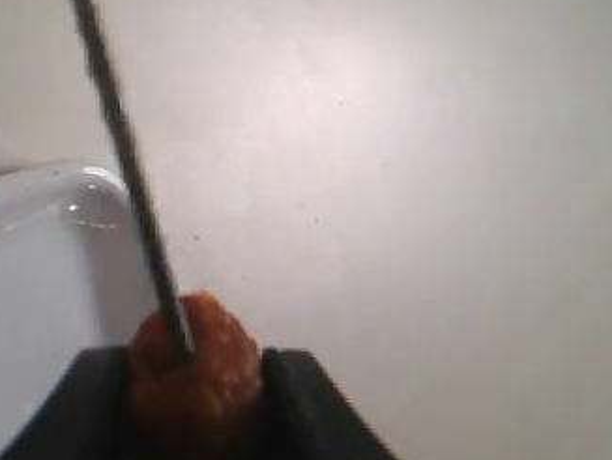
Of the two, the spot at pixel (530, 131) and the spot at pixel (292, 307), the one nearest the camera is the spot at pixel (292, 307).
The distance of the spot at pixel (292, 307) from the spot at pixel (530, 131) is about 10.4 in.
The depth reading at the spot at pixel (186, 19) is 11.7 in.
